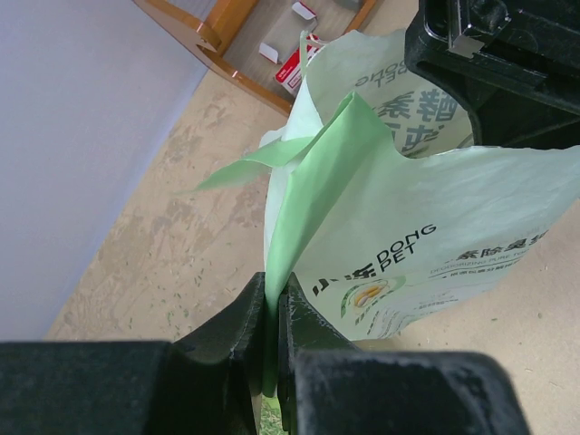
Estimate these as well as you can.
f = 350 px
Q1. From this vantage point, how far off is the surface at (546, 376)? Tell me briefly.
A1. The camera is 32.4 cm from the surface at (546, 376).

Q2. What distance is the surface at (378, 235) from the camera at? Tell me briefly.
A2. The surface at (378, 235) sits about 16.3 cm away.

Q3. Which object has the greater depth, the surface at (71, 298) or the surface at (360, 62)? Tell me briefly.
A3. Probably the surface at (71, 298).

Q4. Find the depth of the surface at (294, 63). Tell me briefly.
A4. Maybe 42.3 cm.

Q5. Camera distance of the surface at (86, 270)? Tell me briefly.
A5. Looks like 58.8 cm.

Q6. please estimate depth for the surface at (526, 302)
Tell me briefly.
A6. About 33.8 cm.

